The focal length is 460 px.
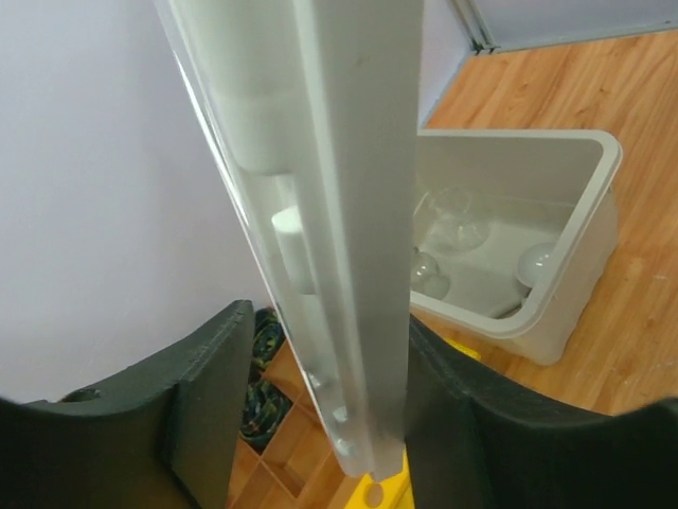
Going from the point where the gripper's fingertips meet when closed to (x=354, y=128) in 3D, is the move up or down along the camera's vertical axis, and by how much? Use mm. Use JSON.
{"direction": "up", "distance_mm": 36}

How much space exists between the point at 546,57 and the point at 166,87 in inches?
22.86

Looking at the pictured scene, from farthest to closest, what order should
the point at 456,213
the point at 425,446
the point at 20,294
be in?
the point at 456,213
the point at 20,294
the point at 425,446

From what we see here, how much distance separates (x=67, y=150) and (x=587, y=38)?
2.549 ft

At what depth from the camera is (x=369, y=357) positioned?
0.097 m

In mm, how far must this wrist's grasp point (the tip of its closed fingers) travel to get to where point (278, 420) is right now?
485

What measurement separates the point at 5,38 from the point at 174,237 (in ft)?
0.928

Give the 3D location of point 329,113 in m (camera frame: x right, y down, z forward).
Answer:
(-0.001, -0.017, 0.055)

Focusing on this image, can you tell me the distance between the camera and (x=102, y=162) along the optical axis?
54.4 centimetres

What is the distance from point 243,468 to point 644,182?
60.2 centimetres

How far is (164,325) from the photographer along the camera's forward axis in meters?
0.635

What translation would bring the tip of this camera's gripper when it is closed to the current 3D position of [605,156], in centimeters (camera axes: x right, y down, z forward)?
(23.5, -10.5, 25.1)

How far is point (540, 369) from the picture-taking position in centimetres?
47.9

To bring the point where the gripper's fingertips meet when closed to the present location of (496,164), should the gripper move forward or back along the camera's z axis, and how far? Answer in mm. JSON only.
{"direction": "forward", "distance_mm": 379}

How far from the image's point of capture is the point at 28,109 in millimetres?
490

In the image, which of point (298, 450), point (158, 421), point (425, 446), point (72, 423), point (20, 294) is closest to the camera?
point (72, 423)

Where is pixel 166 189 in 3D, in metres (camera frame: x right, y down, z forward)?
(-0.228, -0.086, 0.598)

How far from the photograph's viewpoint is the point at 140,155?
56.9 centimetres

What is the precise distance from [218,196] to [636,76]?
22.97 inches

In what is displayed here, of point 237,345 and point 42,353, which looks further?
point 42,353

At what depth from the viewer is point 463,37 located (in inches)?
34.42

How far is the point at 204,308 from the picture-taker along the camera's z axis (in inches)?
26.34

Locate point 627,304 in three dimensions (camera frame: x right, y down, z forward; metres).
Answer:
(0.290, 0.051, 0.466)

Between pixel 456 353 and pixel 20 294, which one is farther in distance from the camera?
pixel 20 294

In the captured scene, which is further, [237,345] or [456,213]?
[456,213]

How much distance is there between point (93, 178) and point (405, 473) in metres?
0.477

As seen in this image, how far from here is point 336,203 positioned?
0.065 m
